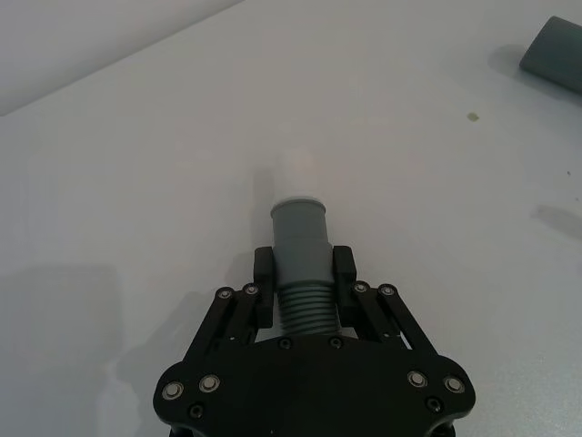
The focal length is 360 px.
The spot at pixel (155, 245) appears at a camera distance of 16.9 cm.
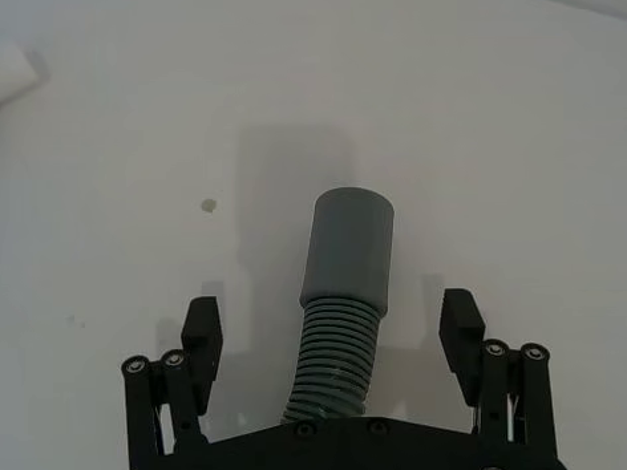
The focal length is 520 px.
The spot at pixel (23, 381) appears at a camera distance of 17.4 cm.
